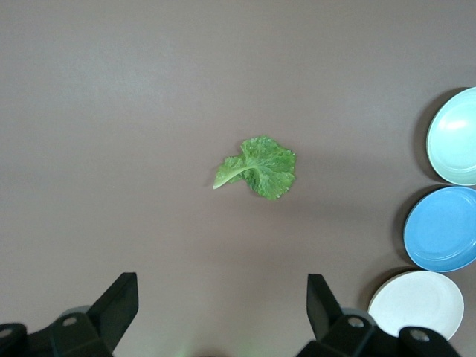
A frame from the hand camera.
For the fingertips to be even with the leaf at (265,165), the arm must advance 42.1cm.
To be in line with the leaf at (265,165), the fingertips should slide 5.9cm right.
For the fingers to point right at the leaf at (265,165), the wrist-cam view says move up.
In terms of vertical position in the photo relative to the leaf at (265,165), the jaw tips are further down.
